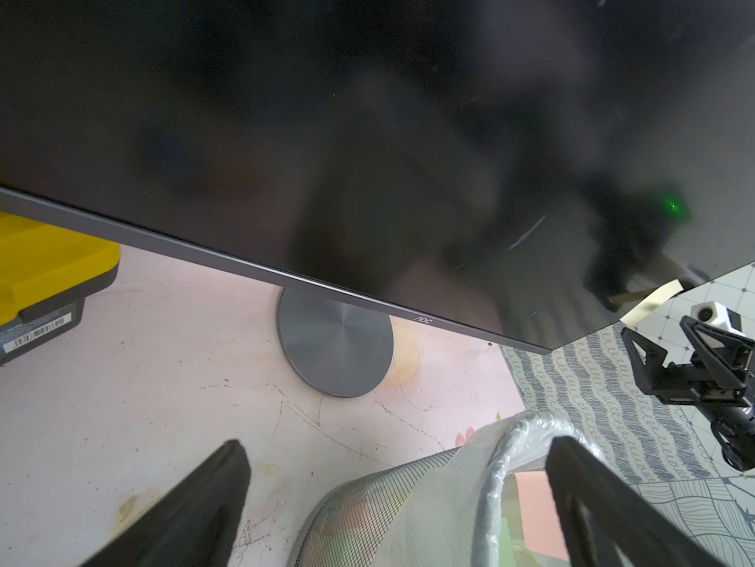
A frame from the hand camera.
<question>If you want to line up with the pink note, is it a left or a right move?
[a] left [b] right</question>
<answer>b</answer>
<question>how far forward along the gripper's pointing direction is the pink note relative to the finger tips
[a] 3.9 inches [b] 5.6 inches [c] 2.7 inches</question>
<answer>a</answer>
